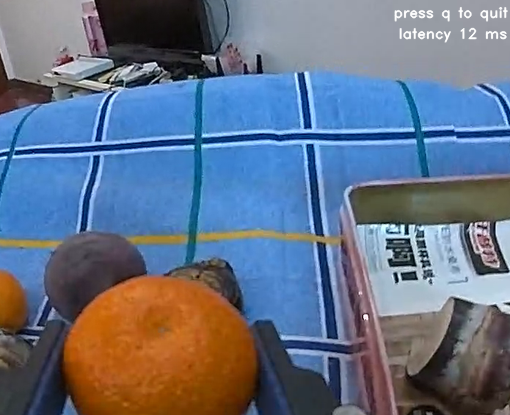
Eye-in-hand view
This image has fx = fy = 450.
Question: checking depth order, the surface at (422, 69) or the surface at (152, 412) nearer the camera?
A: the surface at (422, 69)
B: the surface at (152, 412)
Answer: B: the surface at (152, 412)

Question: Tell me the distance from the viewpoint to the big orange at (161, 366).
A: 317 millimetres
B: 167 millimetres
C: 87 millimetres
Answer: C: 87 millimetres

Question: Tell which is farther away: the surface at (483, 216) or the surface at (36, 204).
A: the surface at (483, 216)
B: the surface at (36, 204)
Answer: B: the surface at (36, 204)

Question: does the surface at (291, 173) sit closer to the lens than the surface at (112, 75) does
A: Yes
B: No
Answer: A: Yes

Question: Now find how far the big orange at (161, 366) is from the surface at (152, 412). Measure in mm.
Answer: 10 millimetres.

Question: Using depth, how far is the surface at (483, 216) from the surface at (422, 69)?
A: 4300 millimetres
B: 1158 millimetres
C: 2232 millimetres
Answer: B: 1158 millimetres

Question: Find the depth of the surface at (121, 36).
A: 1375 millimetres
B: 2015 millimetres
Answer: B: 2015 millimetres

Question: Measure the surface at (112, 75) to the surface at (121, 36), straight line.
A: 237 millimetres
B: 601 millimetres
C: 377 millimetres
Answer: A: 237 millimetres

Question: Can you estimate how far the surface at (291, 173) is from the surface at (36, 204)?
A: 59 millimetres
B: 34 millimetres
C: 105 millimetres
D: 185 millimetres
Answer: D: 185 millimetres

